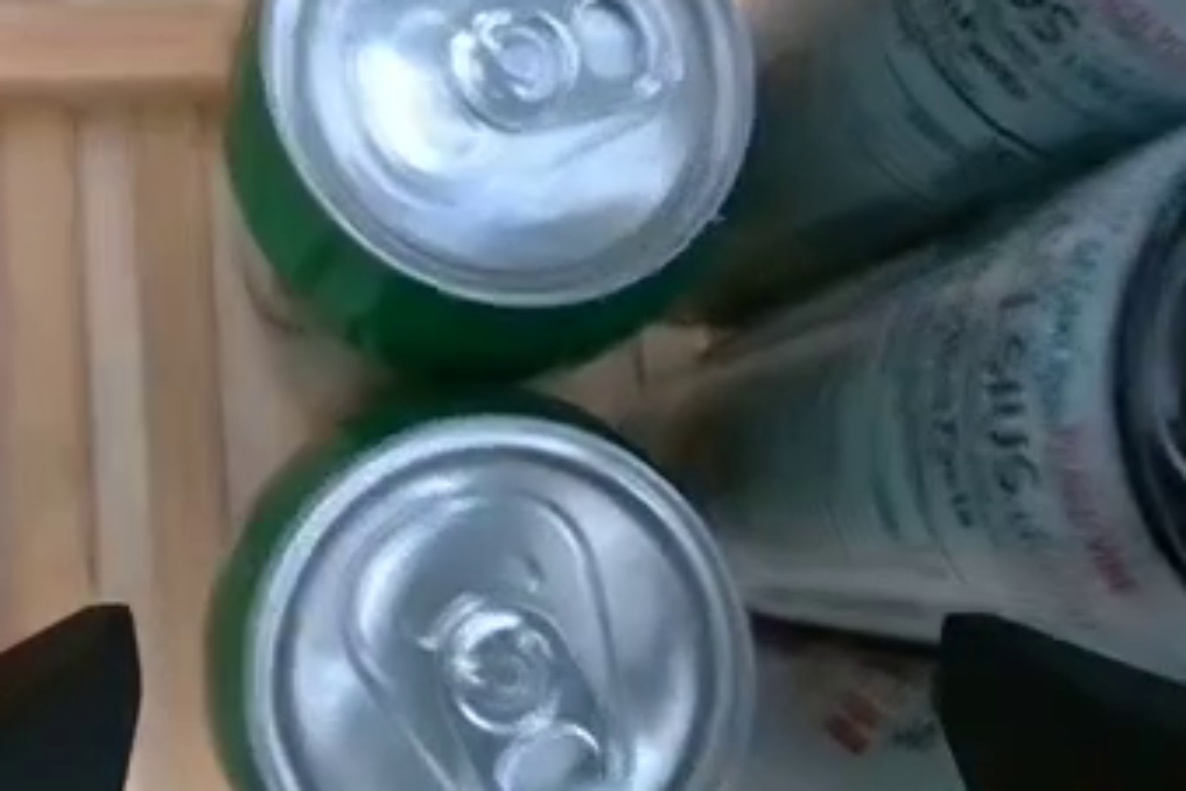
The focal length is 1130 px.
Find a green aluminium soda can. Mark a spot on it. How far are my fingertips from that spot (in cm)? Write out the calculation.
Where the fingertips would meet: pixel (568, 648), depth: about 10.9 cm
Green aluminium soda can: pixel (495, 92), depth: about 12.2 cm
Ahead = object depth - fingertip depth = 12.2 - 10.9 = 1.3 cm
Right of the fingertips: about -0.7 cm
Down from the fingertips: about -5.8 cm
Distance = sqrt(ahead^2 + right^2 + down^2) = sqrt(1.3^2 + (-0.7)^2 + (-5.8)^2) = 6.0 cm
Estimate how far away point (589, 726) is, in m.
0.120
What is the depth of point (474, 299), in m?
0.122
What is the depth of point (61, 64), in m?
0.227
